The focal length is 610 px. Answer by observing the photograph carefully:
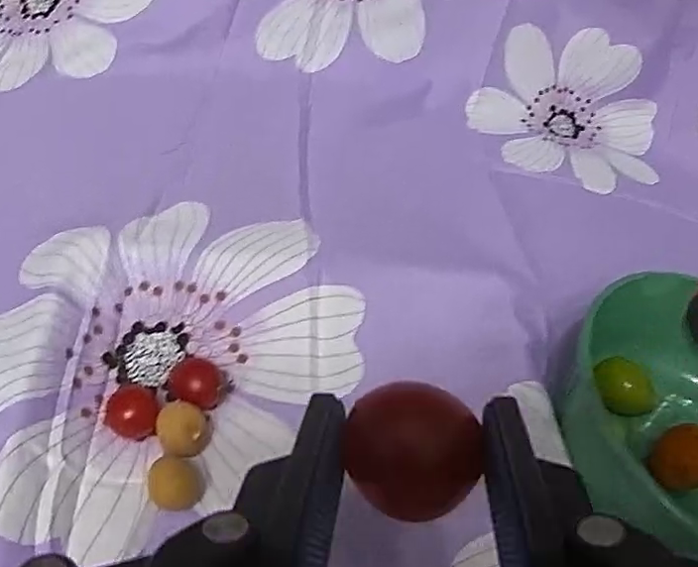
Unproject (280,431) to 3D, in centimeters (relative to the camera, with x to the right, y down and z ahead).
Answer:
(-3.8, 7.9, 31.6)

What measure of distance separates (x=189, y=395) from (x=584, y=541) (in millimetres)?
259

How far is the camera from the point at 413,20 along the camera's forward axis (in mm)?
579

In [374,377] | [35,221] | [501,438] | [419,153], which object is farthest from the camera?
[419,153]

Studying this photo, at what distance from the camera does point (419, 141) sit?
547mm

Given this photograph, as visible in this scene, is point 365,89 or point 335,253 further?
point 365,89

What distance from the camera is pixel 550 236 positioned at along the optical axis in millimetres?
472

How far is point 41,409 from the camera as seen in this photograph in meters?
0.27

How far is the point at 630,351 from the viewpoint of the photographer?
1.208 ft

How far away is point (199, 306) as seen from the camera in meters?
0.34

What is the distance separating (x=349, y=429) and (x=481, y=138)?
50.1cm

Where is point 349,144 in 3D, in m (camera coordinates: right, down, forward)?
(-0.001, -0.121, 0.521)

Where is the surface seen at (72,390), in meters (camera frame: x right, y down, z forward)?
(-0.144, 0.055, 0.289)

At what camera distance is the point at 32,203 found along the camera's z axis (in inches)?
15.21

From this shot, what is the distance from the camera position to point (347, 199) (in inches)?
18.01

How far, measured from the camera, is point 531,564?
0.07 meters

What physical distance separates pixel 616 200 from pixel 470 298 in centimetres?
26.6

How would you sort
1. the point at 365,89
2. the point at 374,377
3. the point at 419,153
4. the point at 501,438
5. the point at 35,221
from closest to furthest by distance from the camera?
the point at 501,438
the point at 374,377
the point at 35,221
the point at 419,153
the point at 365,89

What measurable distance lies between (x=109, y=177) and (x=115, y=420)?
21.0 cm

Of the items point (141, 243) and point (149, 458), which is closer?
point (149, 458)

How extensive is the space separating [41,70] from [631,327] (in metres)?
0.55

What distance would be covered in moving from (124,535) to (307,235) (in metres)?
0.22
